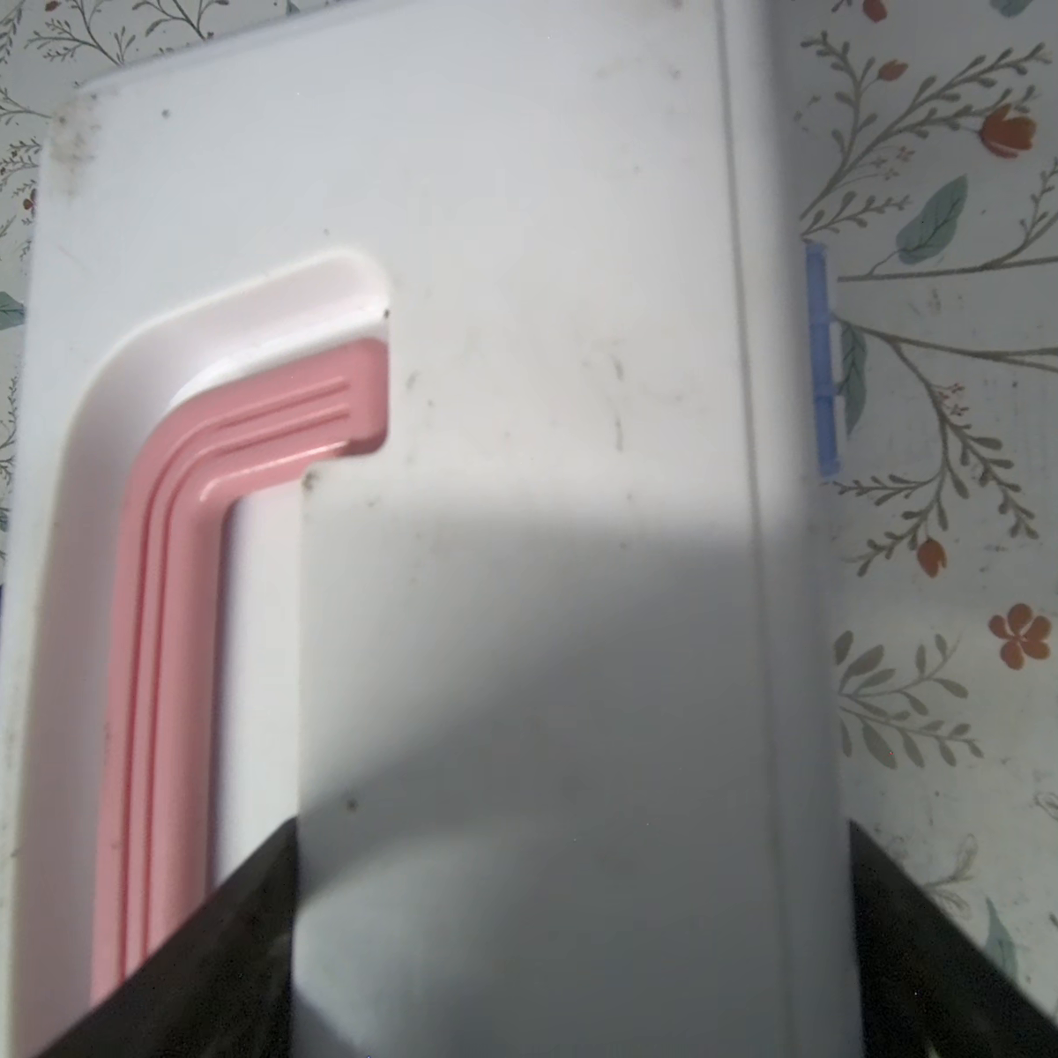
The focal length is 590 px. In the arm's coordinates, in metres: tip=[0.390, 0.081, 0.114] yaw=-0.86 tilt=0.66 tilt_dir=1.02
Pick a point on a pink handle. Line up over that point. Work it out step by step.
Pink handle: at (243, 438)
Where the gripper would land: (567, 854)
Error right in the picture: about -0.051 m
Error up in the picture: about 0.063 m
Picture right, in the arm's axes = (cos(yaw), sin(yaw)) = (cos(-0.86), sin(-0.86)) = (0.652, -0.758)
Picture up, in the arm's axes = (-sin(yaw), cos(yaw)) = (0.758, 0.652)
Move = error right * picture right + error up * picture up = -0.051 * (0.652, -0.758) + 0.063 * (0.758, 0.652) = (0.015, 0.080) m
New position = tip + move = (0.390, 0.081) + (0.015, 0.080) = (0.405, 0.161) m
Distance to move = sqrt(0.015^2 + 0.080^2) = 0.081 m
Lined up before moving (within 0.02 m)? 0.081 >= 0.02, so no
